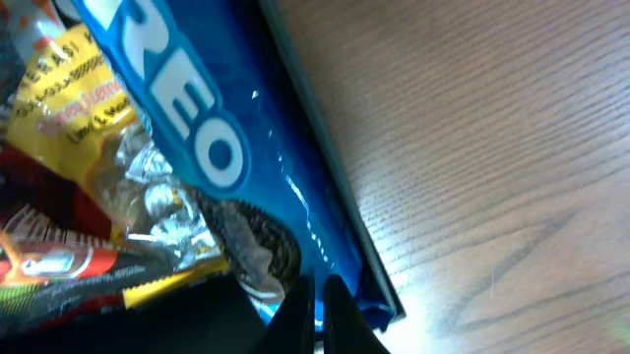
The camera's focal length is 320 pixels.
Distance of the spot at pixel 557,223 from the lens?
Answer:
Approximately 7.7 inches
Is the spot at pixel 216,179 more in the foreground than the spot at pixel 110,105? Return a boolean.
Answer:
True
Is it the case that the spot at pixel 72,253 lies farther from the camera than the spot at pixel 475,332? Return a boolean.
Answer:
False
